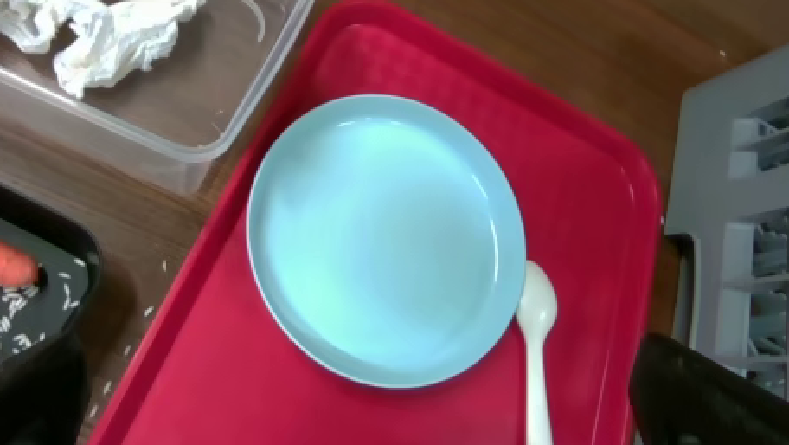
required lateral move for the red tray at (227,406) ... left
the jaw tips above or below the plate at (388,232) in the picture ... below
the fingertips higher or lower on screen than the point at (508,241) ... lower
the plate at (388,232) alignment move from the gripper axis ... right: 1.6 cm / down: 13.0 cm
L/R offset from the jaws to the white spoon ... right: 11.8 cm
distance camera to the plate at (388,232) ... 36.9 cm
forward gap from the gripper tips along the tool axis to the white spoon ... 22.4 cm
